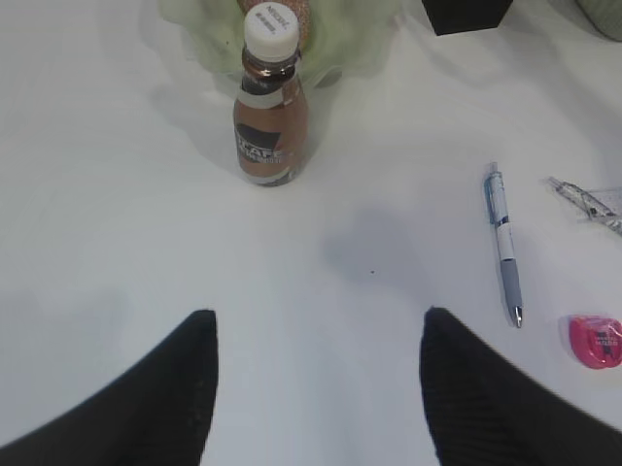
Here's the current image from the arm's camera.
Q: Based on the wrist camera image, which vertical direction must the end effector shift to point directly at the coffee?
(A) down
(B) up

(B) up

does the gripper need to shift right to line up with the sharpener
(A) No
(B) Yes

(B) Yes

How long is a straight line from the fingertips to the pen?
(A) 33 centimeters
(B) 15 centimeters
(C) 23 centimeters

(A) 33 centimeters

